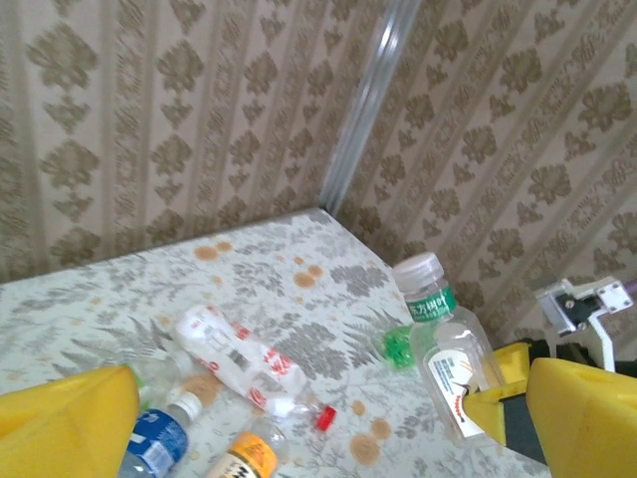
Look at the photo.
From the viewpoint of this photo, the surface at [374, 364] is 60.2 cm away.
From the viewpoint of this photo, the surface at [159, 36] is 48.4 cm away.
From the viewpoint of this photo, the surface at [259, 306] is 62.6 cm away.
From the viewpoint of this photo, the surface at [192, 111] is 58.1 cm away.
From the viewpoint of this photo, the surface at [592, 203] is 61.7 cm away.
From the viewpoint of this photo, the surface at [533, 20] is 61.2 cm away.
